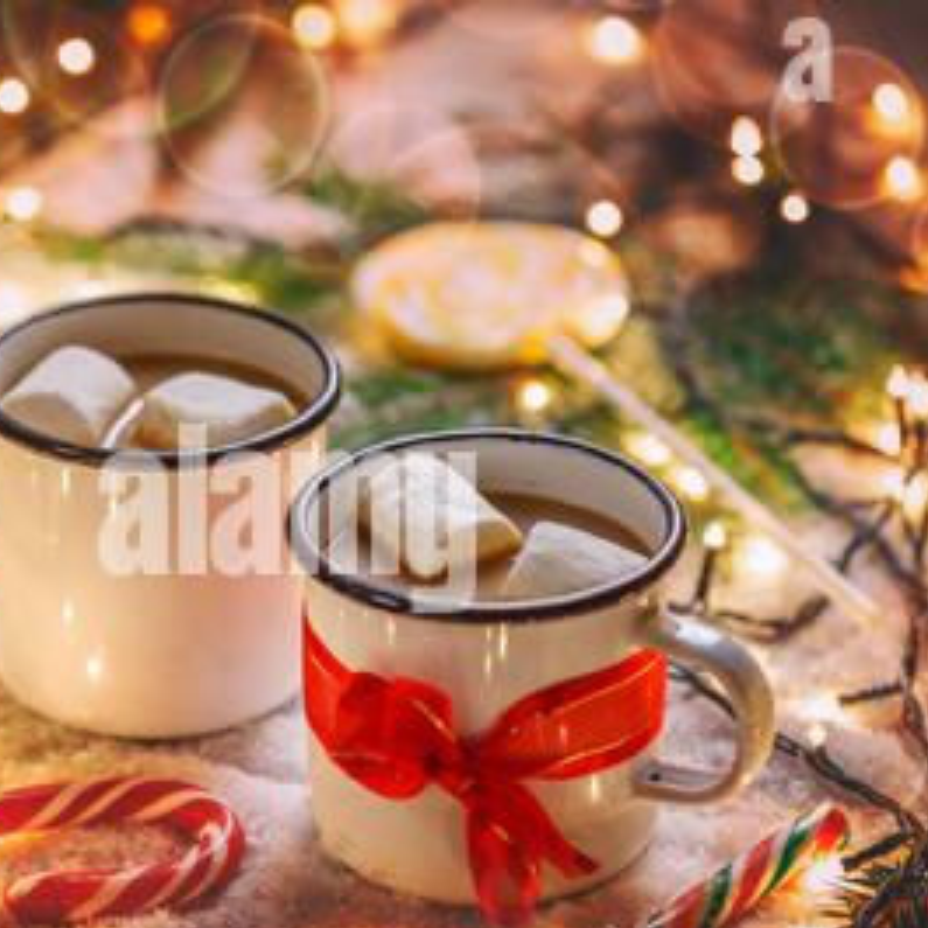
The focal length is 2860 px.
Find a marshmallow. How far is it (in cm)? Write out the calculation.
Position in the image: (208, 411)
Edges: (141, 414), (292, 404)
Size in pixels = √((292 − 141)² + (414 − 404)²) = 151 px
Physical size ≈ 3.6 cm
Distance from the camera = focal length × physical size ÷ size in pixels = 2860 × 3.6 ÷ 151 = 68.2 cm
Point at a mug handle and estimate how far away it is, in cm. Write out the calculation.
Position in the image: (740, 695)
Edges: (709, 625), (716, 800)
Size in pixels = √((716 − 709)² + (800 − 625)²) = 175 px
Physical size ≈ 3.8 cm
Distance from the camera = focal length × physical size ÷ size in pixels = 2860 × 3.8 ÷ 175 = 62.1 cm
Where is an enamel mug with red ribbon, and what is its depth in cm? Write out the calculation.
Position in the image: (506, 695)
Edges: (456, 901), (565, 439)
Size in pixels = √((565 − 456)² + (901 − 439)²) = 475 px
Physical size ≈ 10.4 cm
Distance from the camera = focal length × physical size ÷ size in pixels = 2860 × 10.4 ÷ 475 = 62.6 cm
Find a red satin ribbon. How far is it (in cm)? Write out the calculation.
Position in the image: (488, 765)
Edges: (309, 726), (639, 751)
Size in pixels = √((639 − 309)² + (751 − 726)²) = 331 px
Physical size ≈ 7.2 cm
Distance from the camera = focal length × physical size ÷ size in pixels = 2860 × 7.2 ÷ 331 = 62.2 cm
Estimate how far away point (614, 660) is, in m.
0.622
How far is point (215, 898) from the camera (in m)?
0.655
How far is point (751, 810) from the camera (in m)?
0.682
